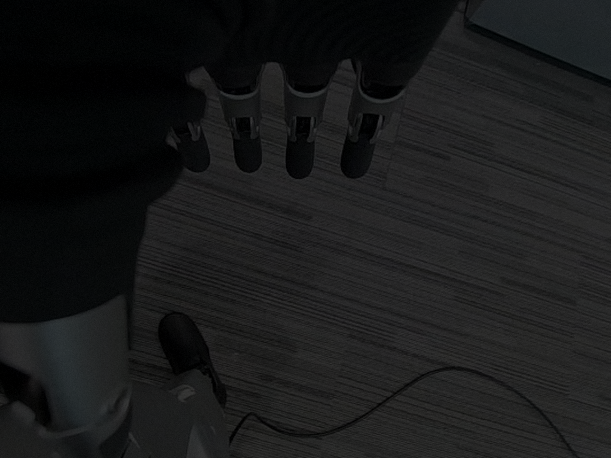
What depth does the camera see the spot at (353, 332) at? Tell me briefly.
That's 666 millimeters.
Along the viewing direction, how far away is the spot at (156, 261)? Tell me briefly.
About 629 millimeters.
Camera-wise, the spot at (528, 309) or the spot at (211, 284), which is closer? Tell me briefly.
The nearer one is the spot at (211, 284).
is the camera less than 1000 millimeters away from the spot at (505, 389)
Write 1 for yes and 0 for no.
1
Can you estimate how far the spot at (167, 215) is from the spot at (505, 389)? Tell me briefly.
711 millimeters
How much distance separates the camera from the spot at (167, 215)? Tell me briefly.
About 656 millimeters from the camera.
